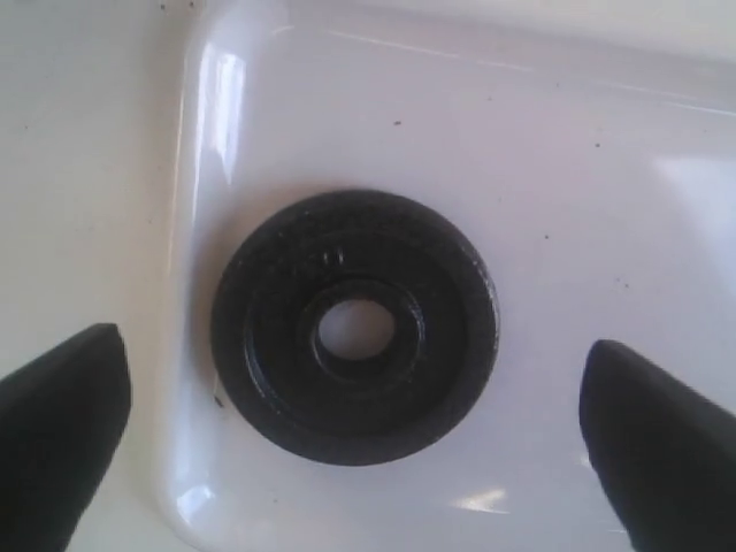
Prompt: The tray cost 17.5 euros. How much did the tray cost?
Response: The tray cost 17.5 euros.

Prompt: Depth to the white tray @ [576, 150], please. Give it in inches. A rough figure will do. Number only.
Response: 7

Prompt: depth from camera for pixel [465, 28]
Give it in inches. A rough figure will do. Number only.
Response: 7

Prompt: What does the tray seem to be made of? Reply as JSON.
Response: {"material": "glossy plastic"}

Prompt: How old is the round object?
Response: Can't tell from the photo.

Prompt: In this image, which is closer: pixel [501, 414] or pixel [138, 48]?
Response: pixel [138, 48]

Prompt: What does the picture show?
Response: A round black disc with a hole in its centre lies in a shiny white tray, with two dark gripper fingers at the sides.

Prompt: Need depth of the black plate @ [357, 329] from the camera. Give it in inches. A rough figure will do. Number only.
Response: 7

